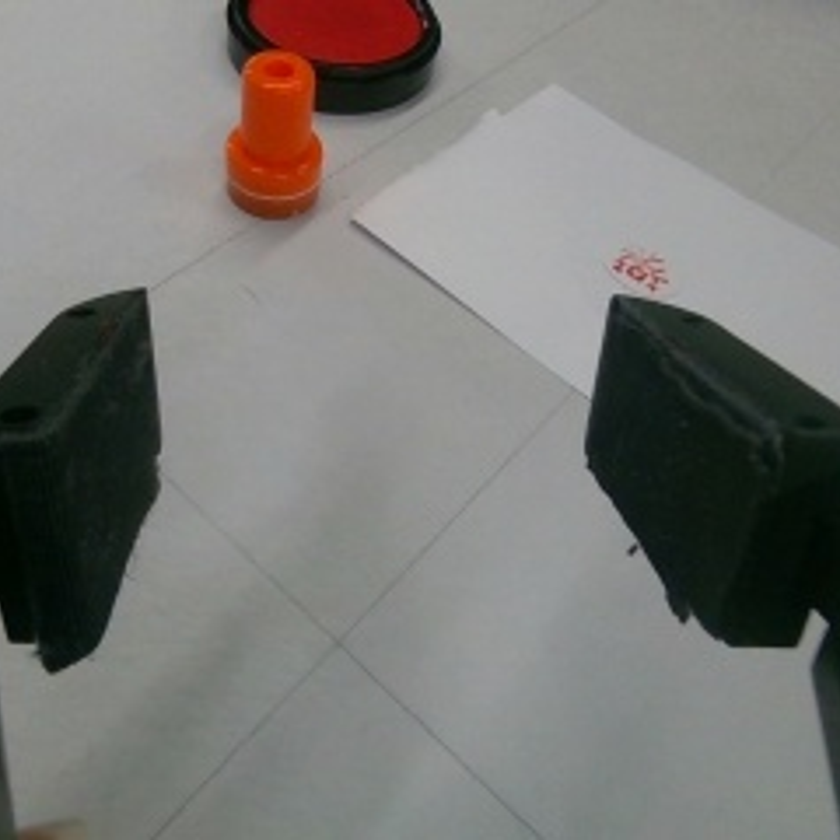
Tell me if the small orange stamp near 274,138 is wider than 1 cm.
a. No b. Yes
b. Yes
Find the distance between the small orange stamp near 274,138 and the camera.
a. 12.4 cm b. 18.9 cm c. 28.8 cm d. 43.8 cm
b. 18.9 cm
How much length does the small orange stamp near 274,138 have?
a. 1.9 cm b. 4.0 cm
b. 4.0 cm
